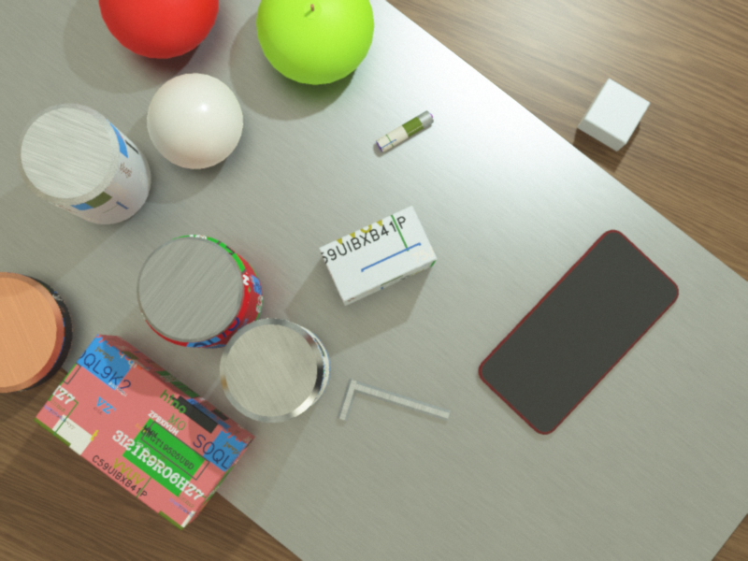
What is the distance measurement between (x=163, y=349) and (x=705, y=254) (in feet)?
1.320

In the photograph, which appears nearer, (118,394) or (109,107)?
(118,394)

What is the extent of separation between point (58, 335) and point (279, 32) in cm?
26.1

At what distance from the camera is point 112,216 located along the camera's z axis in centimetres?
87.7

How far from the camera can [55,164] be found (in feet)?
2.603

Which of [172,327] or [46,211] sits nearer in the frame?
[172,327]

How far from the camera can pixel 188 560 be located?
0.901 meters

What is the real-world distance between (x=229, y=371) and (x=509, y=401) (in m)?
0.221

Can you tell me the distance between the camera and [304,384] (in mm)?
785

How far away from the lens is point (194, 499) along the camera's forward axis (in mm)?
828

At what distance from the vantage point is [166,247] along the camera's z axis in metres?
0.792

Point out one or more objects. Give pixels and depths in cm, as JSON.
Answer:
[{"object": "block", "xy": [613, 115], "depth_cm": 88.7}, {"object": "box", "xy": [378, 255], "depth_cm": 84.8}]

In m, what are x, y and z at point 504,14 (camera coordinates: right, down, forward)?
(0.097, -0.198, 0.927)

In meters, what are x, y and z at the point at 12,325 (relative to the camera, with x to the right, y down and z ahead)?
(-0.253, 0.032, 0.874)

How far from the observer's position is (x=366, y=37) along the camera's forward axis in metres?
0.867

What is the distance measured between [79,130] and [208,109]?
0.320ft

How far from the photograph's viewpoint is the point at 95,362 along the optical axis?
0.833m
